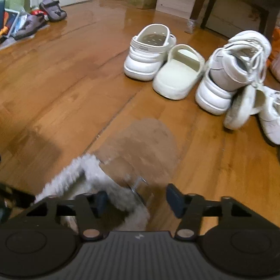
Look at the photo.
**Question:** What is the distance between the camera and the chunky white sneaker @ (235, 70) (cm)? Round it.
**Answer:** ~23 cm.

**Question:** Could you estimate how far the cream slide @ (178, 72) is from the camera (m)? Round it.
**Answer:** ~0.36 m.

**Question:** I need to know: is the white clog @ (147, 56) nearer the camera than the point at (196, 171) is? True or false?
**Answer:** False.

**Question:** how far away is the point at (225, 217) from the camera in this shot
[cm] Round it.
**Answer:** ~6 cm.

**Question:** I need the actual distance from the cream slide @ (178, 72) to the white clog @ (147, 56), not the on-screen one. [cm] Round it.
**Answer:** ~9 cm.

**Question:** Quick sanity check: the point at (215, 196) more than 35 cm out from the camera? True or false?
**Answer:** False.

